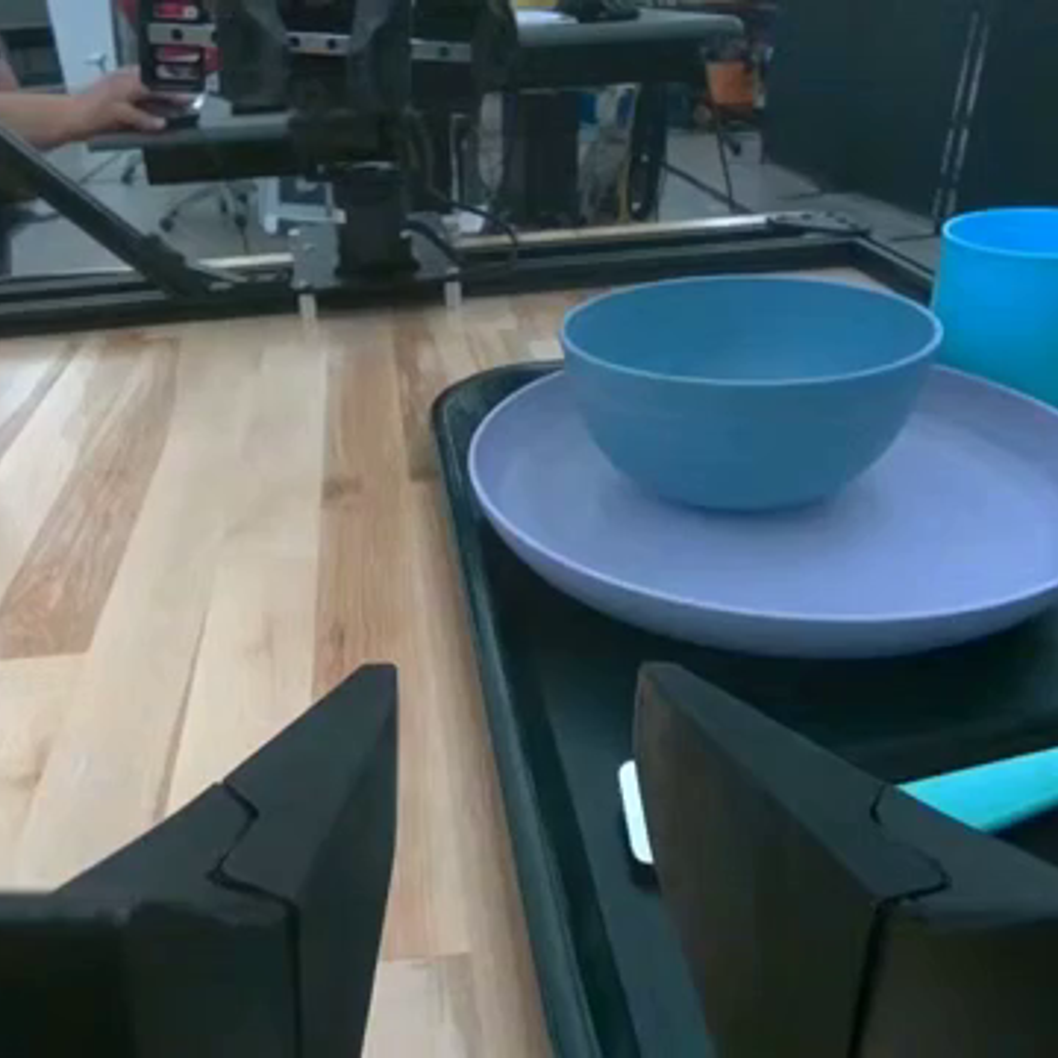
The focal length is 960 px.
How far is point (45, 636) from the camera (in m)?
0.375
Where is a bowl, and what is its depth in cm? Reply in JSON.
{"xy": [739, 407], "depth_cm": 33.4}
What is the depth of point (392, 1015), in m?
0.231
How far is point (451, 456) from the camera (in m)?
0.444
